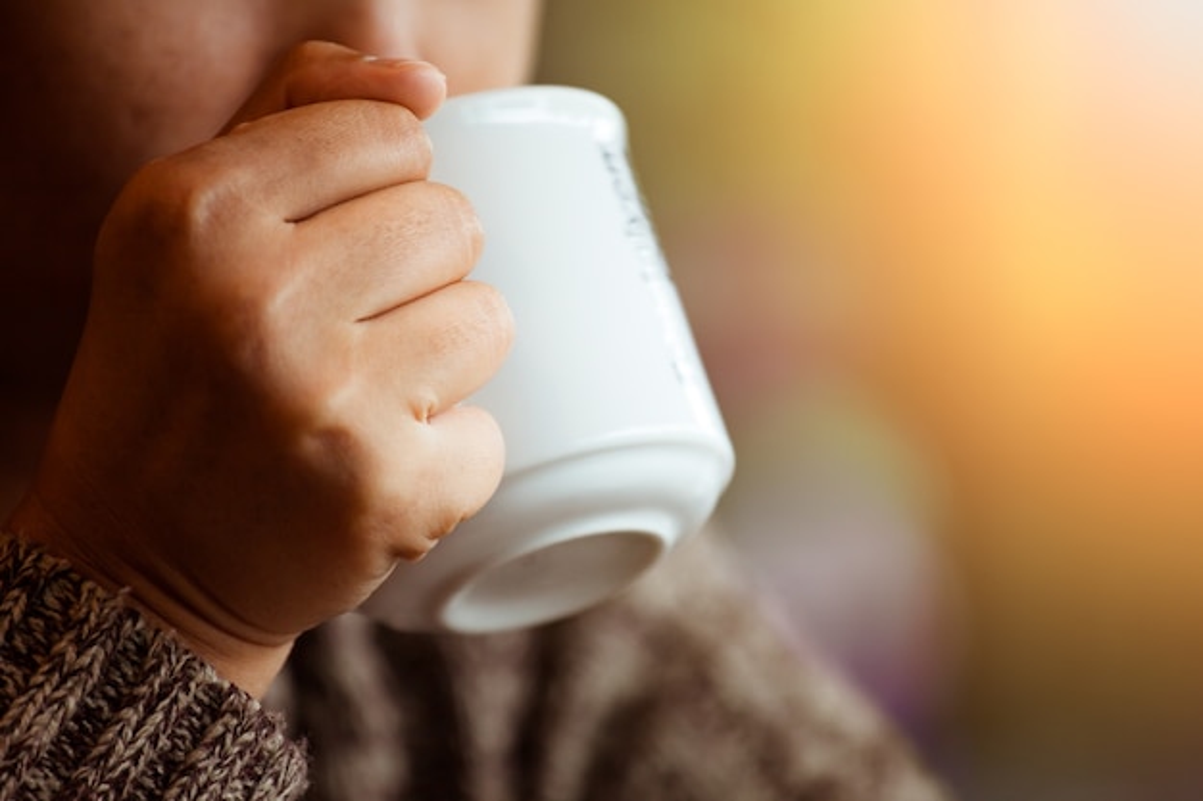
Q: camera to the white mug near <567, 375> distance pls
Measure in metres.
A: The depth is 0.408 m.
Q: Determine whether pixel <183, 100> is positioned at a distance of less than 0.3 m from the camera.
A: No
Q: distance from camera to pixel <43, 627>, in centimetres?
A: Approximately 39.9 cm.
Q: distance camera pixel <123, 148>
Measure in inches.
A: Pixel <123, 148> sits about 17.6 in away.
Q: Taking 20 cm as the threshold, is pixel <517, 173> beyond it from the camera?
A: Yes
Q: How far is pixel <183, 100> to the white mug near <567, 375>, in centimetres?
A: I'd say 10.2 cm.
